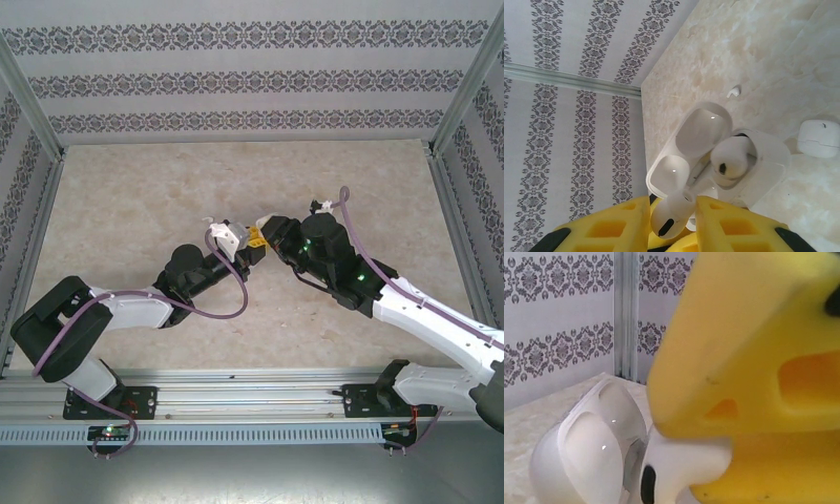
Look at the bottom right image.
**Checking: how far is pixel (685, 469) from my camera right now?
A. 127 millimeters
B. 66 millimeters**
B

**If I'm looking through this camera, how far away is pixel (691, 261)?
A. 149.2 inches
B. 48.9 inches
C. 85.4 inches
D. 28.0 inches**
D

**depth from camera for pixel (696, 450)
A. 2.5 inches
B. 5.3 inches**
A

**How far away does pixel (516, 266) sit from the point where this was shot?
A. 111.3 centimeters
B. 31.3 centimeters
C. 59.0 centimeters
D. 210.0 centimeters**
C

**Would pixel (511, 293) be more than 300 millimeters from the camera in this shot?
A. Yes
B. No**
A

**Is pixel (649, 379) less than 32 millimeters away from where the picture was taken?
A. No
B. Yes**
A

